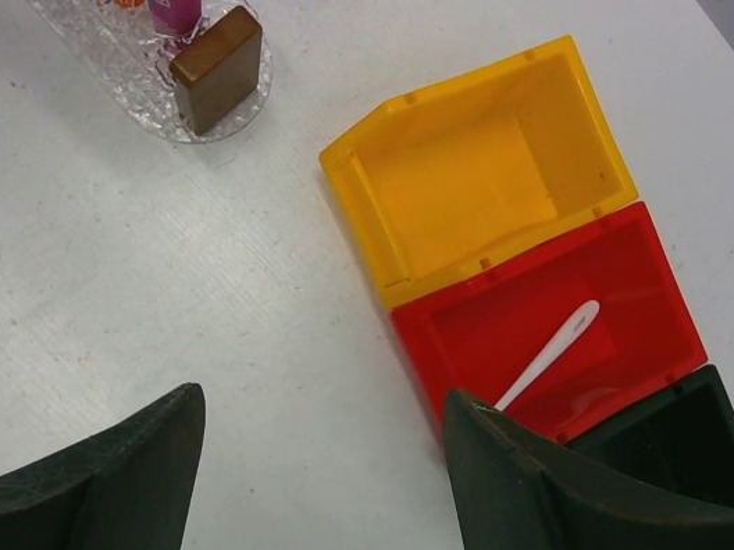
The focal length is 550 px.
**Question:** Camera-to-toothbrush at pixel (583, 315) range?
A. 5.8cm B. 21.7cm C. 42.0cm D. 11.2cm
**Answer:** C. 42.0cm

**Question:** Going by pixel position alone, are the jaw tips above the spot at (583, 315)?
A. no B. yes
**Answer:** A. no

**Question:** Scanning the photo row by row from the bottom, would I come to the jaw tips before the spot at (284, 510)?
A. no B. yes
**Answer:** A. no

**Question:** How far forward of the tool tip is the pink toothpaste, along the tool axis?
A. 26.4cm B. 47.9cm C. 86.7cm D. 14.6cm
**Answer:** A. 26.4cm

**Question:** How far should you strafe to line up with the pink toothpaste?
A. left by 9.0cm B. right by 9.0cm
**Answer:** A. left by 9.0cm

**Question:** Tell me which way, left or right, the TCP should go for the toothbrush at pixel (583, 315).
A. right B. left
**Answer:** A. right

